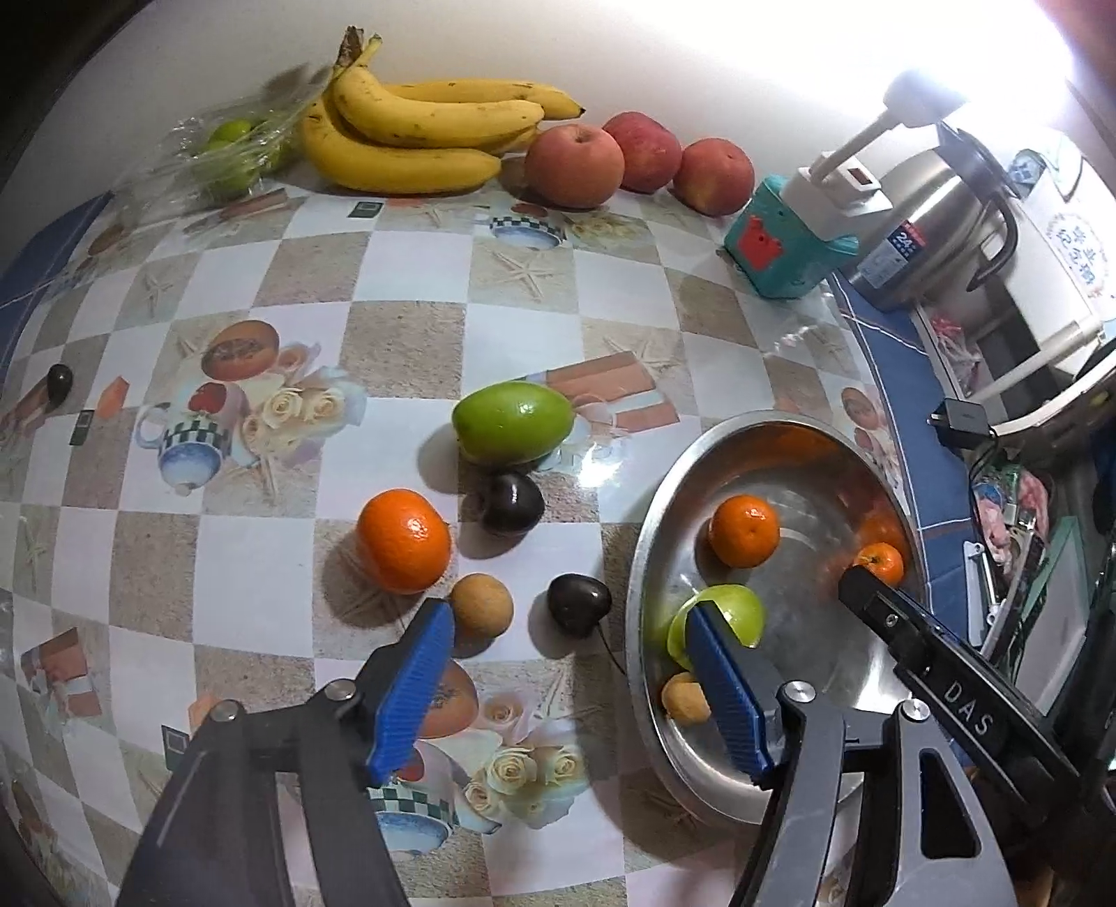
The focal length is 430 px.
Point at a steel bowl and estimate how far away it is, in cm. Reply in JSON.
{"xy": [835, 505], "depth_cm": 24.7}
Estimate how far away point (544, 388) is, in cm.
18.5
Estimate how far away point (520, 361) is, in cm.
21.9
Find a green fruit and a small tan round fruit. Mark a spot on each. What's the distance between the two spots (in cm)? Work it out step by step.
Green fruit: at (509, 423), depth ≈ 17.2 cm
Small tan round fruit: at (482, 605), depth ≈ 15.8 cm
Gap across the image ≈ 7.2 cm
Depth gap = 17.2 − 15.8 = 1.4 cm
Distance = √(gap across the image² + depth gap²) = √(7.2² + 1.4²) = 7.3 cm
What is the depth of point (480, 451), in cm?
17.5
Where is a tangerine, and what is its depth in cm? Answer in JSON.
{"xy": [404, 546], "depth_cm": 14.3}
